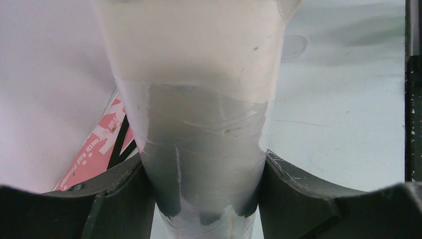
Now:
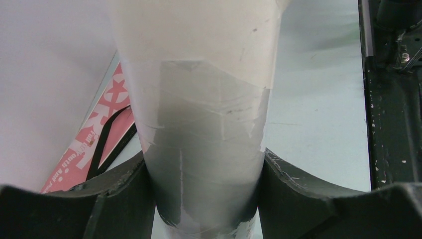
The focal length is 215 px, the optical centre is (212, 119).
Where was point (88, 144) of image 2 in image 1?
[111, 130]
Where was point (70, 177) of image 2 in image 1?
[93, 161]
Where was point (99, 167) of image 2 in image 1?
[120, 153]
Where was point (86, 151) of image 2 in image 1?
[109, 137]
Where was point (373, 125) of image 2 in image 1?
[412, 132]
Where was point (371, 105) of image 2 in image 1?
[412, 111]
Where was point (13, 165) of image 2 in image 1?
[42, 146]
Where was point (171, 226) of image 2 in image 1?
moved
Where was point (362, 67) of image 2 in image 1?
[404, 67]
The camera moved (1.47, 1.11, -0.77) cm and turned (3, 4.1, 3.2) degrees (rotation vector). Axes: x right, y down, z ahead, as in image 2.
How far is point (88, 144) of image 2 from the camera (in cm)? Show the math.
Same point in image 1: (111, 130)
Lens distortion: small
Corrected for the turn = (111, 130) rotated by (-3, -4.1, -3.2) degrees = (92, 148)
Disparity in x = 92 - 88 = 4 px, too small to triangulate
Estimated depth ≈ 56.2 cm
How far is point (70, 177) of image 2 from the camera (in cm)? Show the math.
Same point in image 1: (93, 161)
Lens distortion: small
Corrected for the turn = (93, 161) rotated by (-3, -4.1, -3.2) degrees = (73, 182)
Disparity in y = 182 - 177 = 5 px, too small to triangulate
Estimated depth ≈ 52.2 cm
